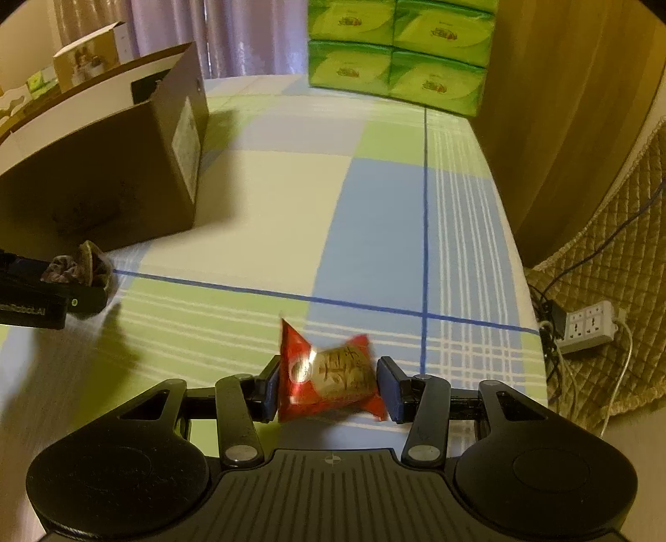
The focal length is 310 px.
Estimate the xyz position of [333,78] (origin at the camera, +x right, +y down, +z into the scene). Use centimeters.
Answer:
(0.1, -32.0, 39.8)

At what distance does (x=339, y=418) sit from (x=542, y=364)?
14.4 cm

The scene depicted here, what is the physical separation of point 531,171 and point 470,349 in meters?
0.578

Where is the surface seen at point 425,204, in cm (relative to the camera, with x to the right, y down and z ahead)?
(8.2, -7.4, 25.8)

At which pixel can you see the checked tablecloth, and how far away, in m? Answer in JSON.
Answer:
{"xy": [291, 200], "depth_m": 0.259}

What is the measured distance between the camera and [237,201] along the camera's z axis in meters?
0.259

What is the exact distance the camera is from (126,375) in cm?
16.9

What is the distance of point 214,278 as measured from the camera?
213 millimetres

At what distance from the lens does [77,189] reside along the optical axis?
0.166 m

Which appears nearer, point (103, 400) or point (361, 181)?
point (103, 400)

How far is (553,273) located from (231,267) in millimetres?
720

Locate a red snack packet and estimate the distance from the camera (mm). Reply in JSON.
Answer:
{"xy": [329, 375], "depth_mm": 117}

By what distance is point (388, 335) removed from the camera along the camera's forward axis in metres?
0.189

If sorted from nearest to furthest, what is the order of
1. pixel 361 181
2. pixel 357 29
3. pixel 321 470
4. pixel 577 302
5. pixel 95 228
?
pixel 321 470
pixel 95 228
pixel 361 181
pixel 357 29
pixel 577 302

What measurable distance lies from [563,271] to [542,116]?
1.159 ft

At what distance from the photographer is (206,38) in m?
0.968

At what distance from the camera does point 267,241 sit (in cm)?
23.3

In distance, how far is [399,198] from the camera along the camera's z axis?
263 millimetres

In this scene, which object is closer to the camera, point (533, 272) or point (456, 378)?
point (456, 378)

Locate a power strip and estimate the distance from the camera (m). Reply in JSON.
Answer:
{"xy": [591, 325], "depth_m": 0.415}
